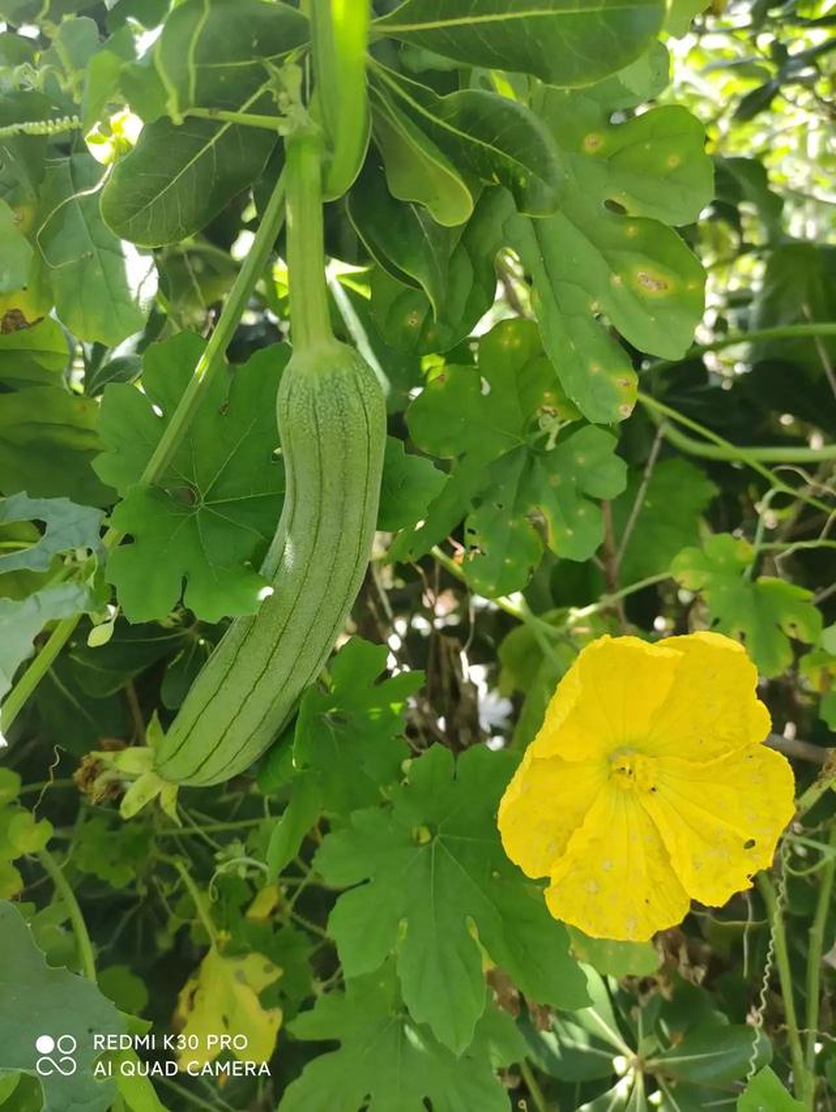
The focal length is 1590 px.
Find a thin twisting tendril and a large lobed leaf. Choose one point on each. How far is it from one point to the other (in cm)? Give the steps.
Thin twisting tendril: pixel (770, 958), depth ~ 56.7 cm
Large lobed leaf: pixel (444, 897), depth ~ 54.0 cm
Difference in the image plane ~ 12.0 cm
Depth difference = 56.7 - 54.0 = 2.7 cm
Straight-line distance = sqrt(difference in the image plane**2 + depth difference**2) = sqrt(12.0**2 + 2.7**2) = 12.3 cm
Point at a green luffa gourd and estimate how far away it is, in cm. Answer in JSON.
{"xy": [307, 521], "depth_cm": 43.7}
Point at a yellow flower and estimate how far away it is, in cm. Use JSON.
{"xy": [648, 785], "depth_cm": 53.1}
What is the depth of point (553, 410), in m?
0.58
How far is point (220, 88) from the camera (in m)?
0.43
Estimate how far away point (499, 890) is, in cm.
54.3
